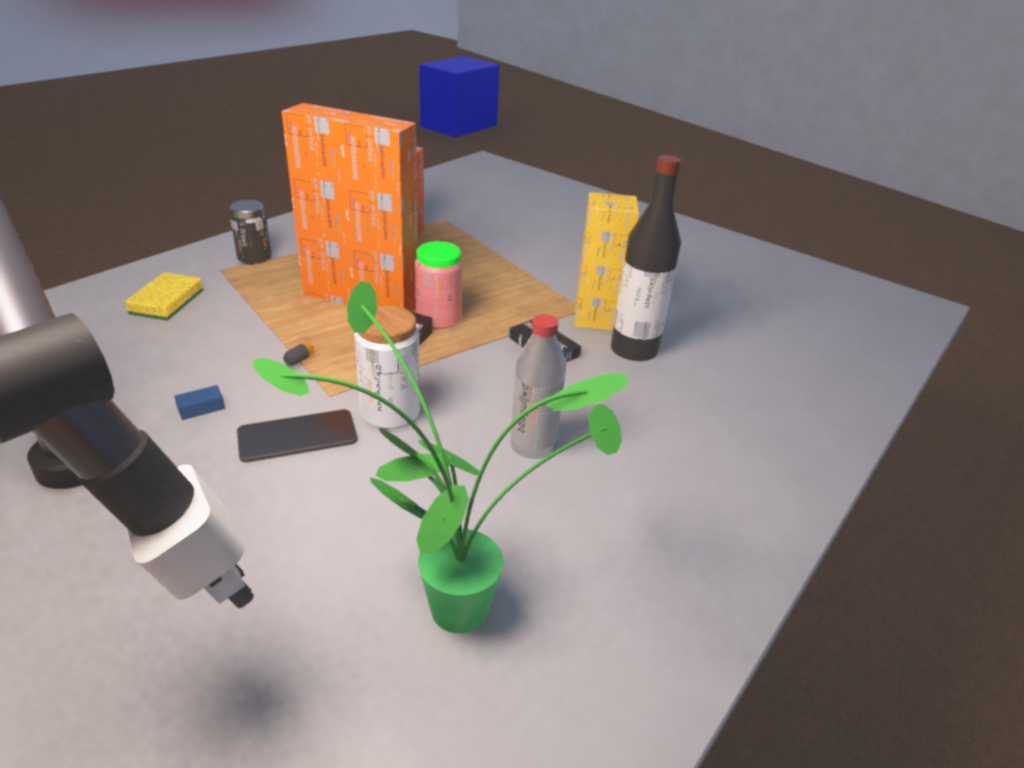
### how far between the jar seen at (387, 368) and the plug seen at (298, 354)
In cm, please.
Roughly 21.8 centimetres.

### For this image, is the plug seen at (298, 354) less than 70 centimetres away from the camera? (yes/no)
No

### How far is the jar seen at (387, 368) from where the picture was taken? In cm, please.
About 88.9 centimetres from the camera.

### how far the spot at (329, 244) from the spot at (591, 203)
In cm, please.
That's roughly 41.3 centimetres.

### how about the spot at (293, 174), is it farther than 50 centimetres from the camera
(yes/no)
Yes

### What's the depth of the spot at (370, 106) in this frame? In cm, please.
455.3 centimetres.

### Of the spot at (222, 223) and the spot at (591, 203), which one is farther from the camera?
I'd go with the spot at (222, 223).

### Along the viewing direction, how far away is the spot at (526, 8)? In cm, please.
It's about 545.8 centimetres away.

